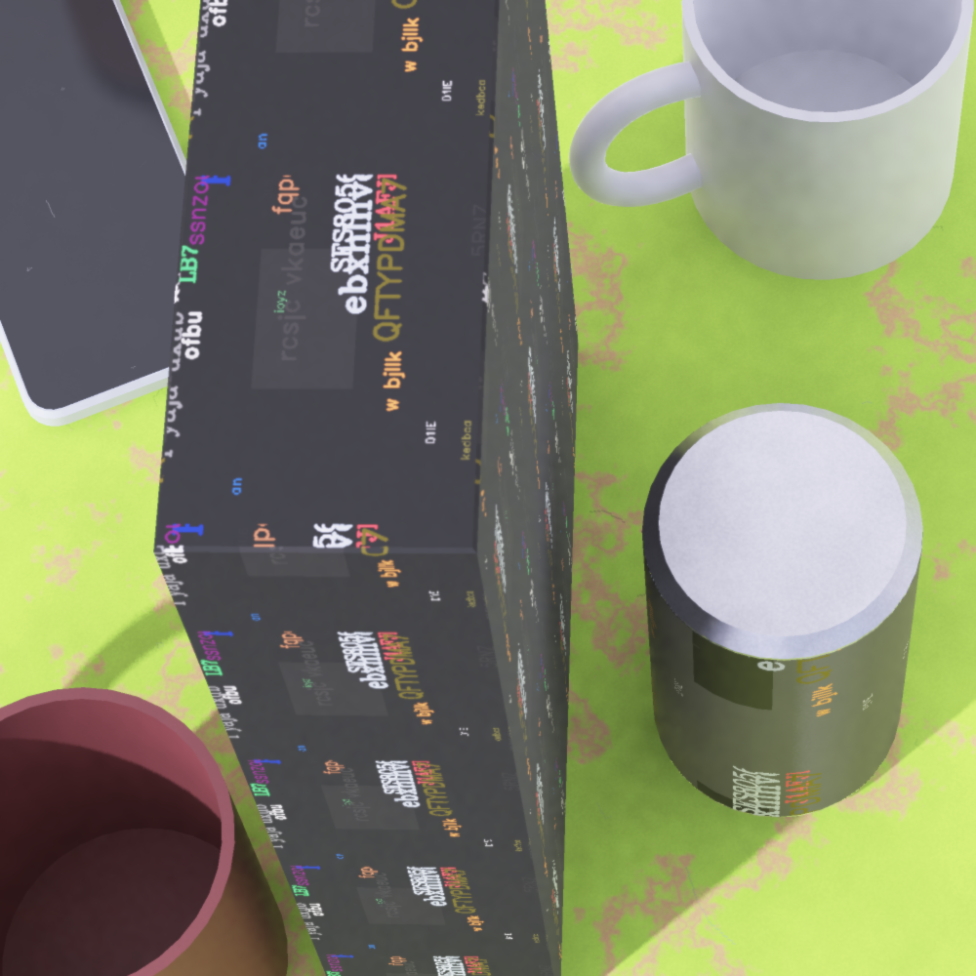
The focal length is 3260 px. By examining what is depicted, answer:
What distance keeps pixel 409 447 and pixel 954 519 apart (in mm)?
345

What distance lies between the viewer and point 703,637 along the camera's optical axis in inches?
29.96

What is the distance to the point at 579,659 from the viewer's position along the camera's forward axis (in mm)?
886

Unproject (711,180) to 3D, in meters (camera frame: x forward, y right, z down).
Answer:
(0.911, 0.063, -0.086)

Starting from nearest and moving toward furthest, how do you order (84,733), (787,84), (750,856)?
(84,733) → (750,856) → (787,84)

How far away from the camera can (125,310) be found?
931mm

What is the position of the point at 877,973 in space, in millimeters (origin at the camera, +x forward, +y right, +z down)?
(844, 101, 126)

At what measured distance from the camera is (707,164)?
907 millimetres

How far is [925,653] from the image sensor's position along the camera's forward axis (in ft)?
2.888

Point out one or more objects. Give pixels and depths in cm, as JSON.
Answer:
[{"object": "mug", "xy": [793, 159], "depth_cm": 87.1}]

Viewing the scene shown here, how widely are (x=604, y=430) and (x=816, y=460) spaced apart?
149 mm

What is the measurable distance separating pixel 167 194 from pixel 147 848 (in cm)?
19.7

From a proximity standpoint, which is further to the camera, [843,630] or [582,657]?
[582,657]

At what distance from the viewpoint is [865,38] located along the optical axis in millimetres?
945

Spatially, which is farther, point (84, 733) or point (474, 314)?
point (84, 733)

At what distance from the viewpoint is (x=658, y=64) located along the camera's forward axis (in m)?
0.963

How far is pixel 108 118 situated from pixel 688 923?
0.296m

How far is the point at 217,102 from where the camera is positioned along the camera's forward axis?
615 mm
